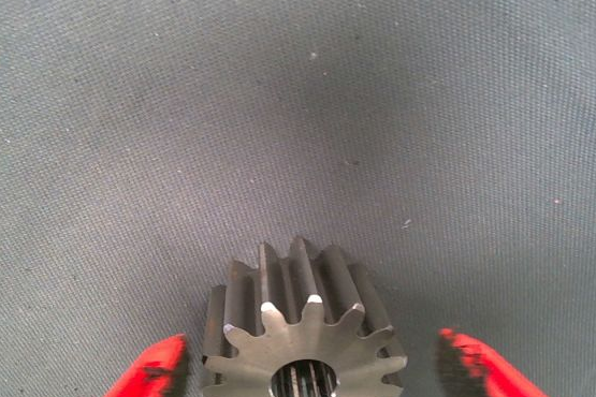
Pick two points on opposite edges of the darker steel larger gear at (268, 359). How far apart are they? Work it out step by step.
Real size: about 4.4 cm
Edges: (203, 390), (384, 306)
Size in pixels = sqrt((384 - 203)^2 + (390 - 306)^2) = 200 px
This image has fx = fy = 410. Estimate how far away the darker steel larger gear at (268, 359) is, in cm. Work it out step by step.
Depth = focal length * real size / size in pixels = 410 * 4.4 / 200 = 9.0 cm
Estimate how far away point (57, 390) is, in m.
0.13
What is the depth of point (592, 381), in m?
0.15
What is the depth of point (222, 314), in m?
0.10
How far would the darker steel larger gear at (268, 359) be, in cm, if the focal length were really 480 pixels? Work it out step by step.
Depth = focal length * real size / size in pixels = 480 * 4.4 / 200 = 10.6 cm
